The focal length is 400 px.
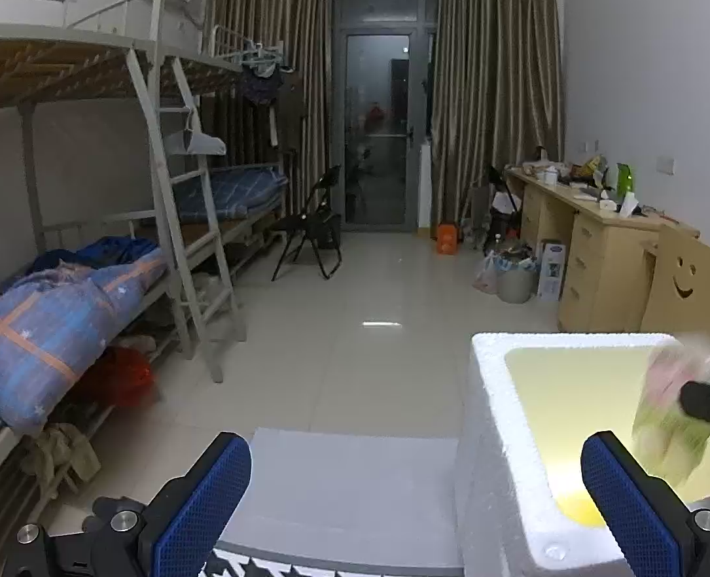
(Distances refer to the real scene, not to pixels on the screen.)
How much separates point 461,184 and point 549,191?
52.96 inches

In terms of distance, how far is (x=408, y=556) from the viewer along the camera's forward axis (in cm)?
26.2

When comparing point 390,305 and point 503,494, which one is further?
point 390,305

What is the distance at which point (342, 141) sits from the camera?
11.715 feet

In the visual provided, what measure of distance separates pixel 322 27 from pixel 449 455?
367.8 centimetres

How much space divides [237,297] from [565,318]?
6.505 ft

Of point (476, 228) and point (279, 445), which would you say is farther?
point (476, 228)

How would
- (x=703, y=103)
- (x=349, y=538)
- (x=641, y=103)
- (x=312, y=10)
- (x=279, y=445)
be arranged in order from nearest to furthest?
(x=349, y=538), (x=279, y=445), (x=703, y=103), (x=641, y=103), (x=312, y=10)

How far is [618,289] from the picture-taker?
150.9 centimetres

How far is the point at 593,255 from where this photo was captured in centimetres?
158.3

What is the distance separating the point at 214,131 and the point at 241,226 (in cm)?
150.2

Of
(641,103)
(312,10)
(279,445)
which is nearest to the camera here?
(279,445)

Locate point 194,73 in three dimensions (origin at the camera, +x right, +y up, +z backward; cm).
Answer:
(-103.9, 133.4, -211.8)

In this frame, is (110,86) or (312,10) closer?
(110,86)

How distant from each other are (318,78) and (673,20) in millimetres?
2794

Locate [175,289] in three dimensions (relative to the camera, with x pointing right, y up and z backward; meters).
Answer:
(-0.824, 0.007, -1.718)

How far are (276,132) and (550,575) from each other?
3283mm

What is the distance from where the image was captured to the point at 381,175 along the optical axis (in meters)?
3.678

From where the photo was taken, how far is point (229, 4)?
300.9cm

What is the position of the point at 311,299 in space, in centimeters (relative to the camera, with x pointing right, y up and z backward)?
(-26.8, -6.5, -249.1)

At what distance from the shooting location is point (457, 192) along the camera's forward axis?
3.401m

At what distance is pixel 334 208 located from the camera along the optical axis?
3.803 meters

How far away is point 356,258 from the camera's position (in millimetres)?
3201
